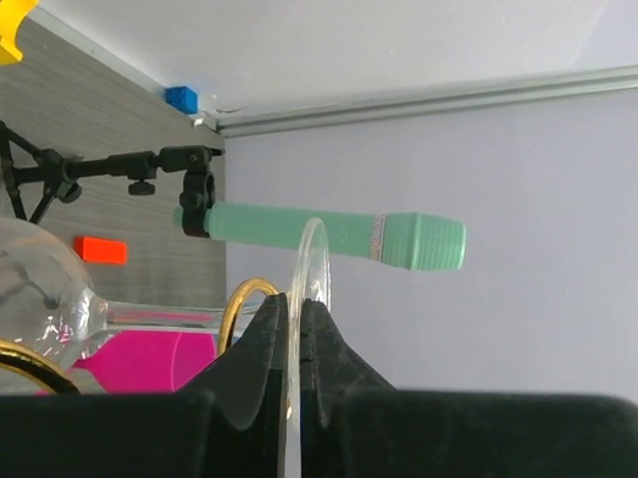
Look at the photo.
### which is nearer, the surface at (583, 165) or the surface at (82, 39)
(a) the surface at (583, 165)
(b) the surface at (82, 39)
b

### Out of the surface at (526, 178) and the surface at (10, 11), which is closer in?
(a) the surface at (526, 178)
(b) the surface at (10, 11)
b

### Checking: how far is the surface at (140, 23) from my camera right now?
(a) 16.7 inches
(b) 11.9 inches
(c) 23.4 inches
c

